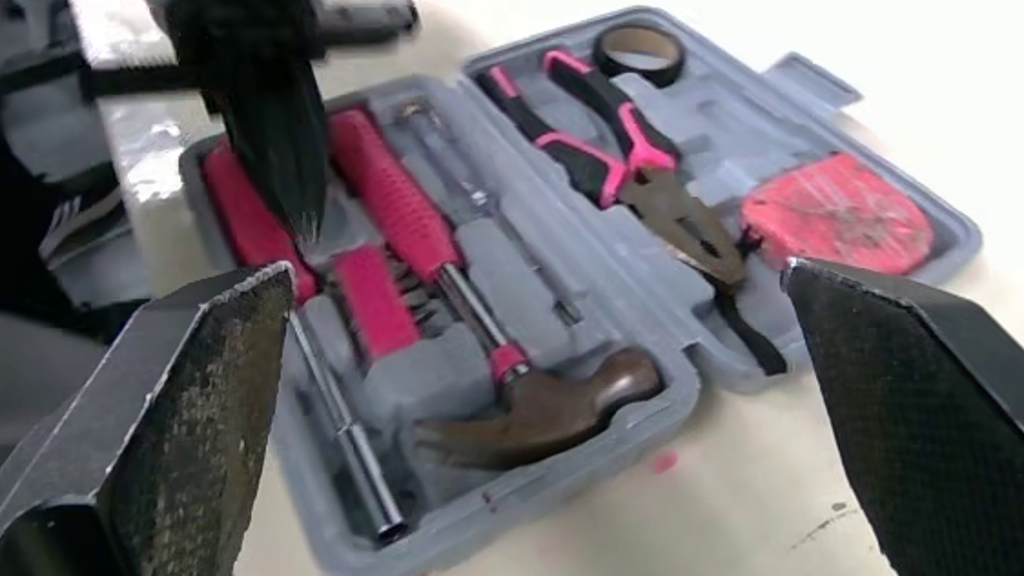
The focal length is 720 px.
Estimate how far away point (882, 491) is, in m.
0.079
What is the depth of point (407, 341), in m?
0.224
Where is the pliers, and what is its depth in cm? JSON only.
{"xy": [625, 150], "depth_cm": 29.2}
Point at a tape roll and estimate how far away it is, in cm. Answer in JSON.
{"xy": [636, 48], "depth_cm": 35.1}
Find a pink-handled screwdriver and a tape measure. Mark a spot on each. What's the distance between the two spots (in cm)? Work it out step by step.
Pink-handled screwdriver: at (252, 212), depth: about 26.1 cm
Tape measure: at (833, 216), depth: about 25.5 cm
Offset in the image plane: about 21.0 cm
Depth offset = 26.1 - 25.5 = 0.6 cm
Distance = sqrt(offset in the image plane^2 + depth offset^2) = sqrt(21.0^2 + 0.6^2) = 21.0 cm
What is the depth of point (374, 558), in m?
0.177
